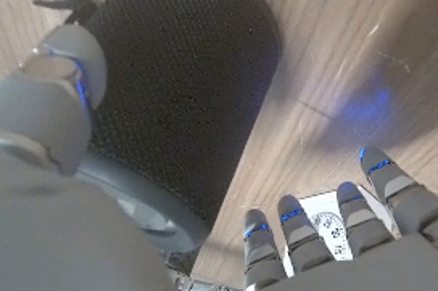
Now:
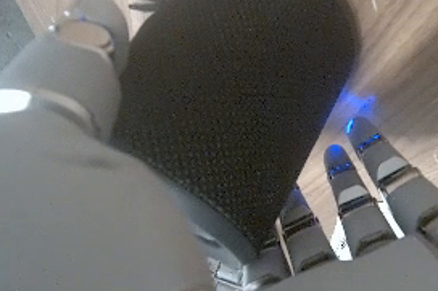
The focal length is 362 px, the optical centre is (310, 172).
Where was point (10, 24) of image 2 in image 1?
out of view
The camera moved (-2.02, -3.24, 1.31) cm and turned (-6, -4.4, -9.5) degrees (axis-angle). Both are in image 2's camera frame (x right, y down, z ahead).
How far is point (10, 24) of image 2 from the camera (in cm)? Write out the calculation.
Match in image 1: out of view, so can't triangulate
Depth by eye: about 83.4 cm
